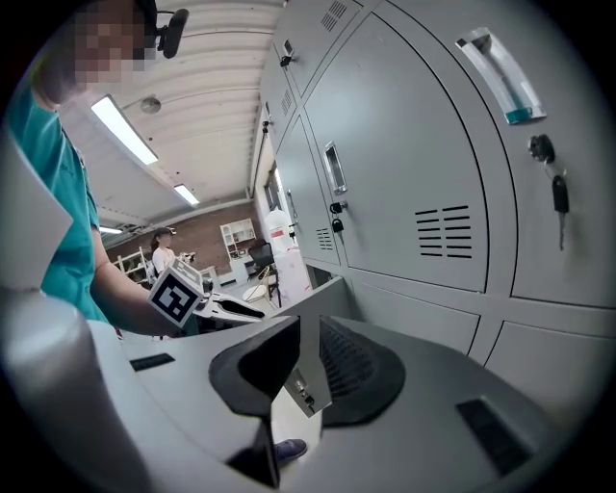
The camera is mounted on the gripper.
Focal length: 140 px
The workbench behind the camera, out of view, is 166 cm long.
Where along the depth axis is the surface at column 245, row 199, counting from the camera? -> 4.37 m
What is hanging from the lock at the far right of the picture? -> A key
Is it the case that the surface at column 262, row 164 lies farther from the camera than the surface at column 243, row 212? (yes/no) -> No
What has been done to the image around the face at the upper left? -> It has been pixelated so the face can't be made out.
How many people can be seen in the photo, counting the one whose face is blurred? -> There are two people.
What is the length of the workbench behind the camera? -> 166 cm
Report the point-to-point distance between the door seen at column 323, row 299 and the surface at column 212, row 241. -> 4.94 m
